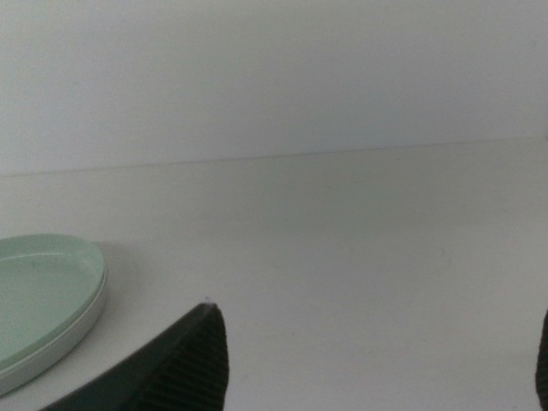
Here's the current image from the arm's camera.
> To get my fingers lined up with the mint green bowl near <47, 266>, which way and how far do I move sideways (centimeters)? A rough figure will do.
Left: 27 cm.
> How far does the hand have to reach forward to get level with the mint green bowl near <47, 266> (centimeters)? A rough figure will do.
30 cm.
